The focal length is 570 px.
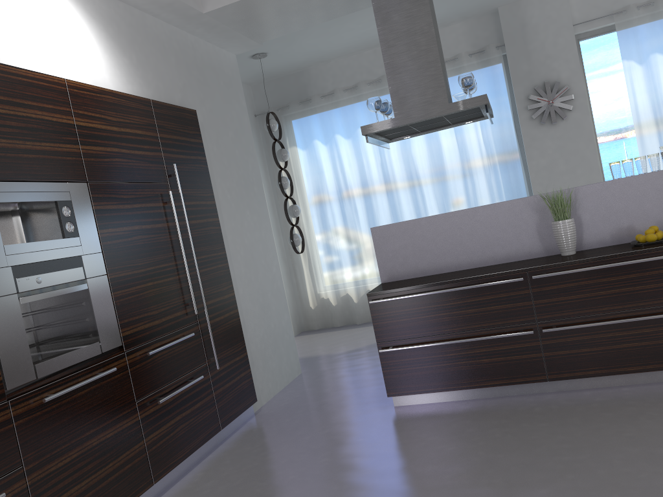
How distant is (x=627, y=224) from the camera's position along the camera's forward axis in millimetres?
3953

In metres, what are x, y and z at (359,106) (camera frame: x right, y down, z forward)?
(0.37, -1.84, 7.45)

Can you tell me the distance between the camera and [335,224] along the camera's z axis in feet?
25.3

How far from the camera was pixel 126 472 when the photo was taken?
10.4ft

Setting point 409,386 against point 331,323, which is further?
point 331,323

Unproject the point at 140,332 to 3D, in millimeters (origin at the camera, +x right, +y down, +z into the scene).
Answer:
(-1155, 512, 3479)

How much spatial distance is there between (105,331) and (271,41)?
13.8ft

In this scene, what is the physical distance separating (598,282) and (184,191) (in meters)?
2.89

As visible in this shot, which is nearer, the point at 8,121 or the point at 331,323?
the point at 8,121

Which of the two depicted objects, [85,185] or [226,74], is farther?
[226,74]

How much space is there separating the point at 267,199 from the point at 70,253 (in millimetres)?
4825

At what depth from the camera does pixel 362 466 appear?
326 cm

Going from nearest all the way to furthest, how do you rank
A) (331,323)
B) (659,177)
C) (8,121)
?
(8,121)
(659,177)
(331,323)

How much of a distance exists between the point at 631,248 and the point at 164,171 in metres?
3.14

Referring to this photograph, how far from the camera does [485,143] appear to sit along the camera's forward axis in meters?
6.98

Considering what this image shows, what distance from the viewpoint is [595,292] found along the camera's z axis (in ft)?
11.9

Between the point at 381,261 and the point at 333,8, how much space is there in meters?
2.23

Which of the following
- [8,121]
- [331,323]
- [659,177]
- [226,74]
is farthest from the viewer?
[331,323]

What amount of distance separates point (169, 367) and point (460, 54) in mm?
5216

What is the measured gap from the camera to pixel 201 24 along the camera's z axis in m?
4.68

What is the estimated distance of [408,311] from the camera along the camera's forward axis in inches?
158

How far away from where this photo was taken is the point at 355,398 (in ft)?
14.9

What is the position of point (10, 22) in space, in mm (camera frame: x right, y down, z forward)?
(-1699, -1195, 3040)
